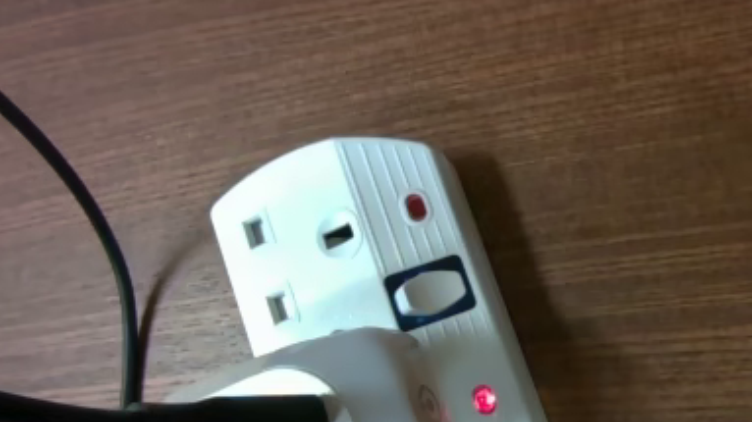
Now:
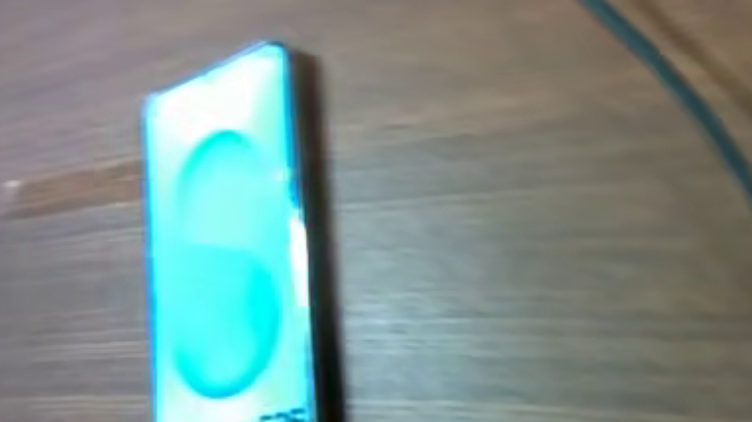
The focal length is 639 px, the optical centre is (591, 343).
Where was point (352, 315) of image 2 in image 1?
out of view
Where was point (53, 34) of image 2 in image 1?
out of view
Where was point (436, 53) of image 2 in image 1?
out of view
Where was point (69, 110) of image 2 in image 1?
out of view
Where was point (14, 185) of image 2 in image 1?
out of view
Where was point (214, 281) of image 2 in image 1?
out of view
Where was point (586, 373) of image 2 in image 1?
out of view
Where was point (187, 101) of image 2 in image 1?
out of view
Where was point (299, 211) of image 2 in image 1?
out of view
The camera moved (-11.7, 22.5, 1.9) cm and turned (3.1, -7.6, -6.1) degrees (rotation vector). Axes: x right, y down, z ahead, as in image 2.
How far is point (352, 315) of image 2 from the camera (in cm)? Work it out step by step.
Match in image 1: out of view, so can't triangulate
Estimated depth ≈ 20.4 cm
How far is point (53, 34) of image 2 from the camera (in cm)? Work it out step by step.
Match in image 1: out of view, so can't triangulate
Estimated depth ≈ 27.3 cm
